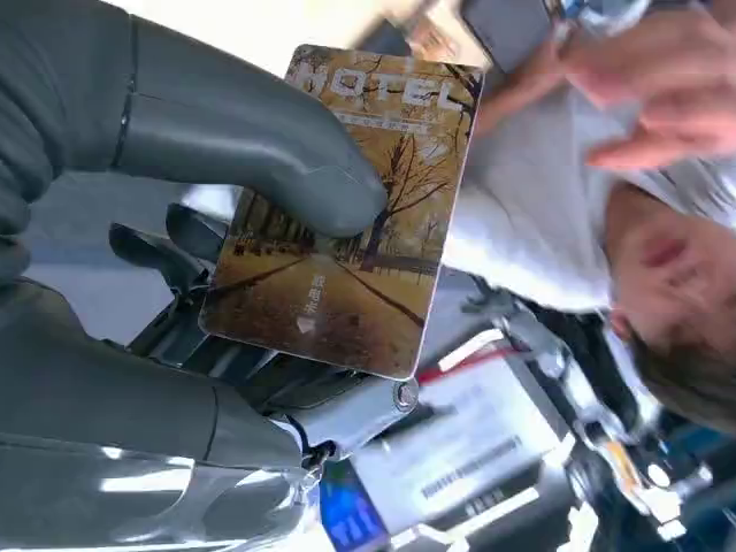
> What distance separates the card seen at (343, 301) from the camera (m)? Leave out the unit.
0.121
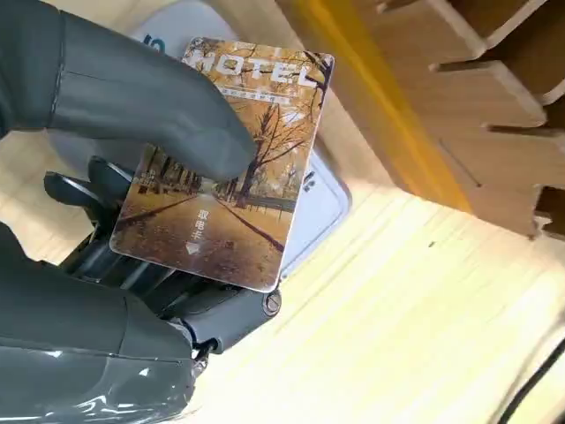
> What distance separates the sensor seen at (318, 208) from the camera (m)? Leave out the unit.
0.192
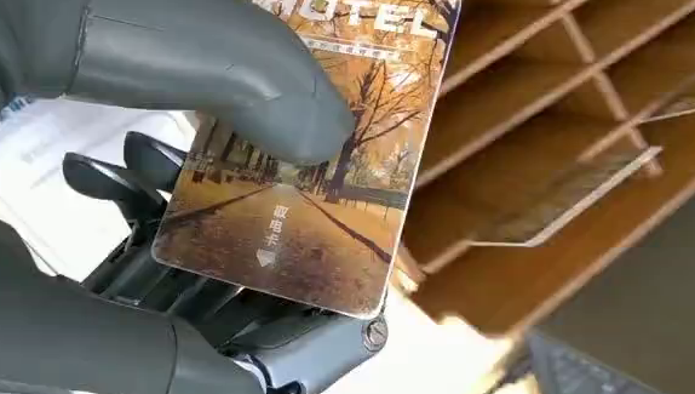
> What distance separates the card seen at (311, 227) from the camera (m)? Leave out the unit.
0.121
